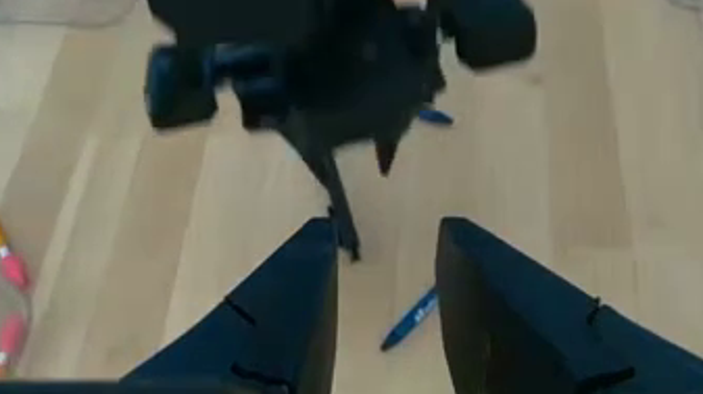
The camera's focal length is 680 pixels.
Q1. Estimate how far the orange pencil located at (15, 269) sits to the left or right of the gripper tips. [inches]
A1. 8.5 to the left

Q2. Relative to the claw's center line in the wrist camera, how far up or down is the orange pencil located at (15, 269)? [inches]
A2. 7.0 down

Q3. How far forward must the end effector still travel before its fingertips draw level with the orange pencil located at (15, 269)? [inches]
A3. 11.6

